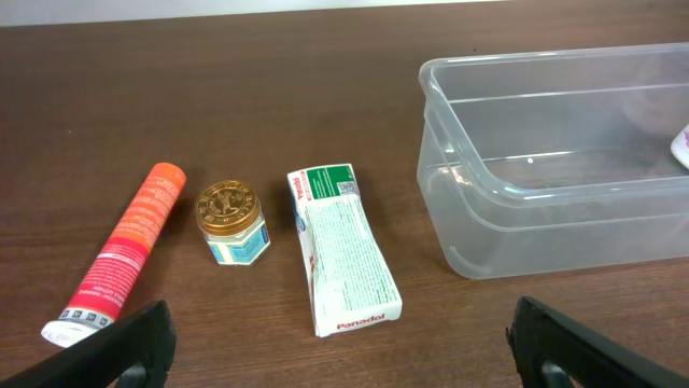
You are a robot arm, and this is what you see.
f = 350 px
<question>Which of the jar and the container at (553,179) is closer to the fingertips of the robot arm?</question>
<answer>the jar</answer>
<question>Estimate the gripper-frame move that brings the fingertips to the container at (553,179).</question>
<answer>right 18.4 cm, down 5.1 cm and forward 21.1 cm</answer>
